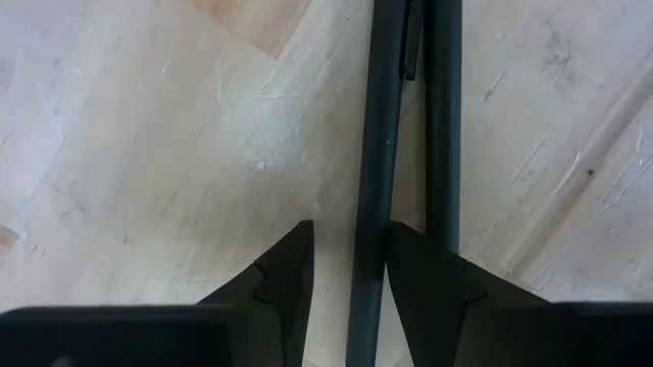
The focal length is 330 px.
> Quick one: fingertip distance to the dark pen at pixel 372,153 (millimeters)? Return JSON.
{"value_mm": 29}
